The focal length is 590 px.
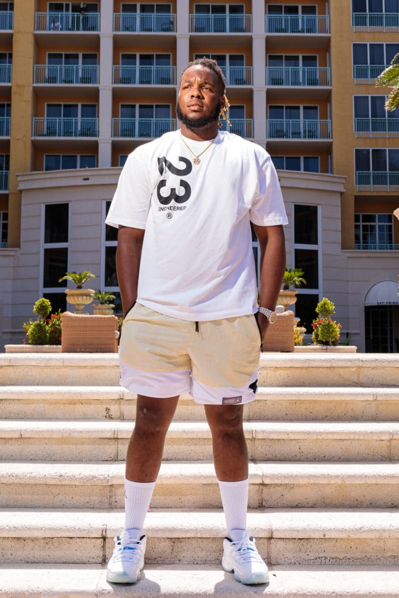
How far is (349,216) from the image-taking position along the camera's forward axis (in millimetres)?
27469

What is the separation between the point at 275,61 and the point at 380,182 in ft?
25.9

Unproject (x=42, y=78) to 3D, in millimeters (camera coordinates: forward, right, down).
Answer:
(27797, -7438, -10492)

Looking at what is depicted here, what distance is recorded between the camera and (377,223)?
1120 inches

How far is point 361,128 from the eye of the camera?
27.8 m

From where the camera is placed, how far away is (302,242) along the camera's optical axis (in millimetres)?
25500

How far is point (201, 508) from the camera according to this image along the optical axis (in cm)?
335

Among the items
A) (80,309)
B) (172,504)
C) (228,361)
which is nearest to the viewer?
(228,361)

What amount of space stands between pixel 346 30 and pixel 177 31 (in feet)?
26.4

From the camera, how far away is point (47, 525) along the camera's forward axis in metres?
3.01

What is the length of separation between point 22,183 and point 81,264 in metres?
4.65

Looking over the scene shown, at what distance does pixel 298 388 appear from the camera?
4.30 metres

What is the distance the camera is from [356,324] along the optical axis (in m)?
25.7

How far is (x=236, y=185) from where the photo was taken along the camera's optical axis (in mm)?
2701

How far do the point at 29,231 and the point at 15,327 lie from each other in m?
4.28

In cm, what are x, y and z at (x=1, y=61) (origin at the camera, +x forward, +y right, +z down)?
(2877, -971, -1167)

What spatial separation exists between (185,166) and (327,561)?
82.2 inches

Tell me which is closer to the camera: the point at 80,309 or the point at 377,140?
the point at 80,309

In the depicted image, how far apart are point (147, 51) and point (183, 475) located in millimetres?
28461

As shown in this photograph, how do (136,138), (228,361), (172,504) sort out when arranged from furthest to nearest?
(136,138) → (172,504) → (228,361)

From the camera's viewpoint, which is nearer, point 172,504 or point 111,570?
point 111,570

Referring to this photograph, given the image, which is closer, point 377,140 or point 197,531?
point 197,531

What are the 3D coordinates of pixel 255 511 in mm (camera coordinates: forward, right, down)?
(3285, 313, 1193)
